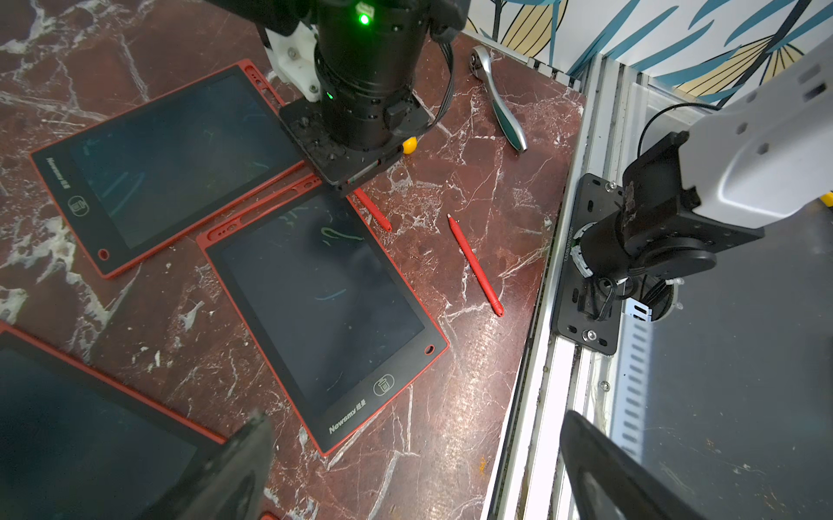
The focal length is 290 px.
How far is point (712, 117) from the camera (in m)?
0.195
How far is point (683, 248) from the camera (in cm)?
21.4
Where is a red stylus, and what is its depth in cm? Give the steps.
Position in the image: (452, 222)
Edges: (447, 214), (502, 315)
Size in the image = √((502 − 447)² + (315 − 214)²) = 115 px
Real size ≈ 11.9 cm
Distance from the camera = focal length × real size / size in the image = 290 × 11.9 / 115 = 30.0 cm
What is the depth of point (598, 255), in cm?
29.9
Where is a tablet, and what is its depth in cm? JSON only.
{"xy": [145, 174], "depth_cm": 28.7}
